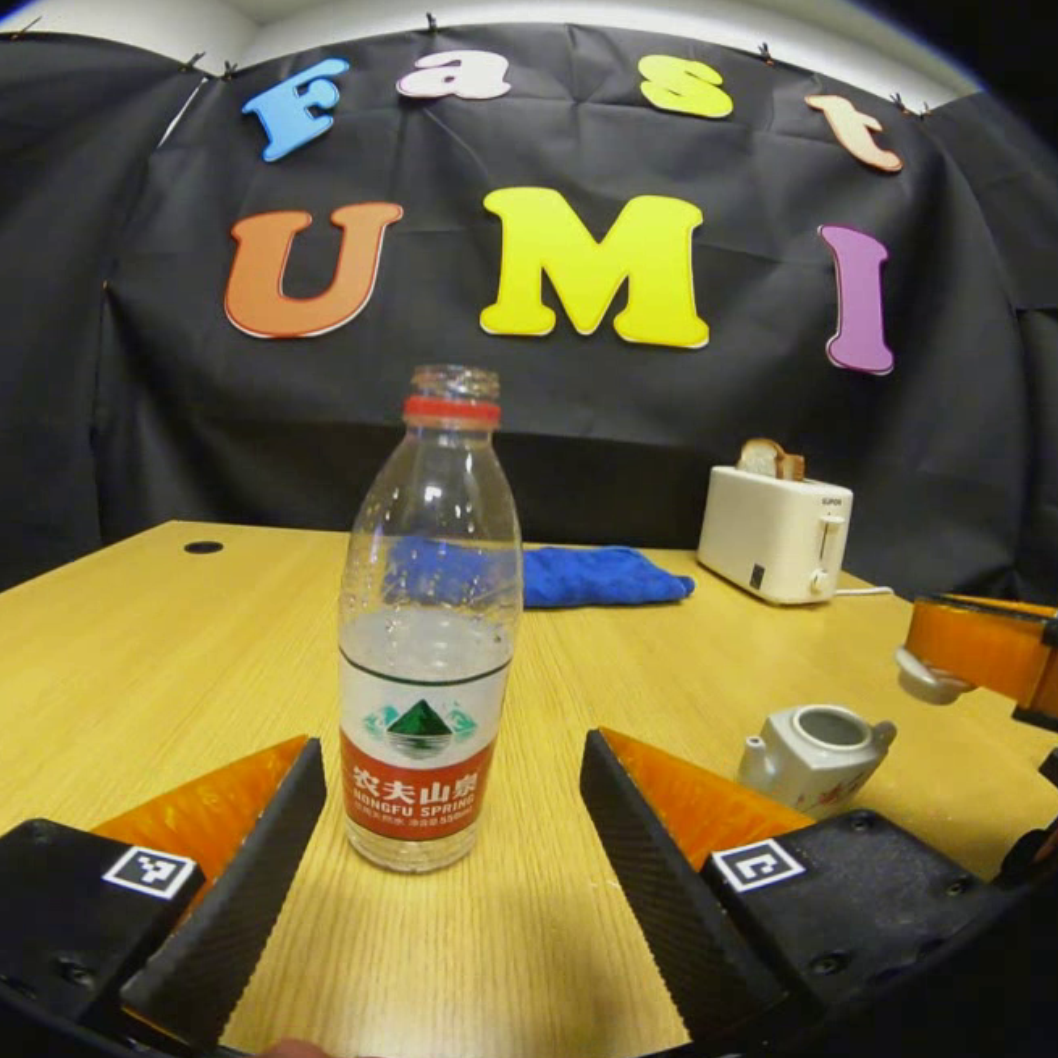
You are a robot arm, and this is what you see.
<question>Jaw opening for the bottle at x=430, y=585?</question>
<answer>Roughly 0.052 m</answer>
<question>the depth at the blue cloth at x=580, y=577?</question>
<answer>Roughly 0.496 m</answer>
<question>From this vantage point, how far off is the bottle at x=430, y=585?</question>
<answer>Roughly 0.137 m</answer>
